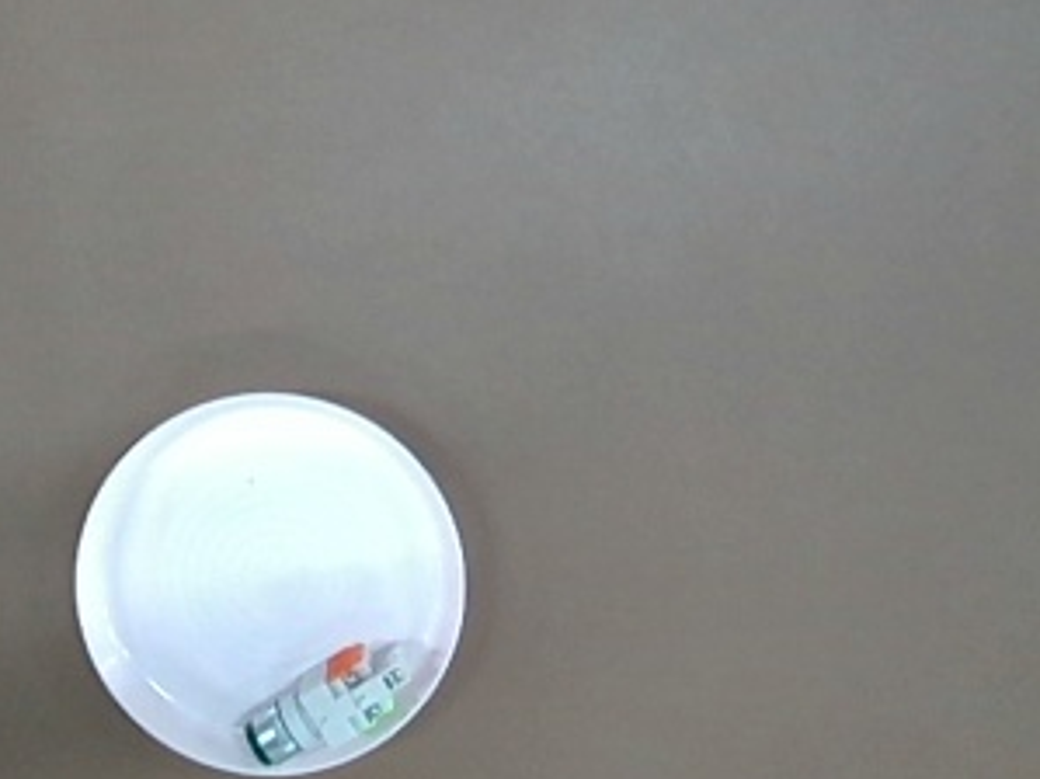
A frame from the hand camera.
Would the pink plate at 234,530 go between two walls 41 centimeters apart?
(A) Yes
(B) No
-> (A) Yes
